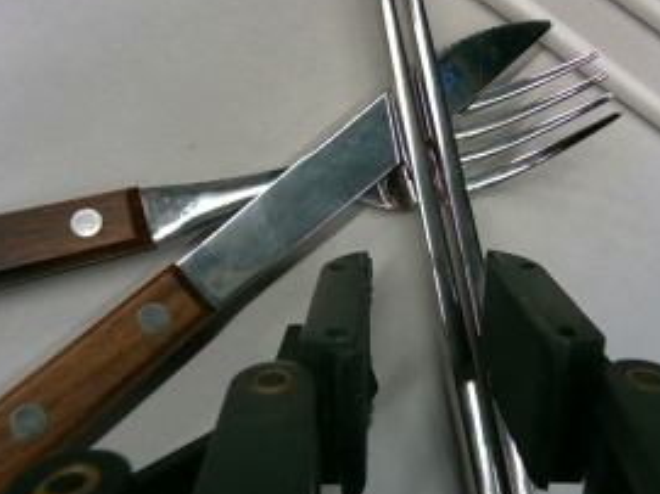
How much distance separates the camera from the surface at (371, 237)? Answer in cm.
Estimated at 12.3 cm.
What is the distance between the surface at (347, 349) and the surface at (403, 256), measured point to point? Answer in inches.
Straight line: 2.2 in.
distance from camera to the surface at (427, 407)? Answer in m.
Approximately 0.115 m.
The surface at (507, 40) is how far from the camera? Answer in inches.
Around 5.1 in.
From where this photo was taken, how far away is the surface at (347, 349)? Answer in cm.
It's about 7.1 cm away.
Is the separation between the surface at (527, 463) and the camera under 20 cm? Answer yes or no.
Yes
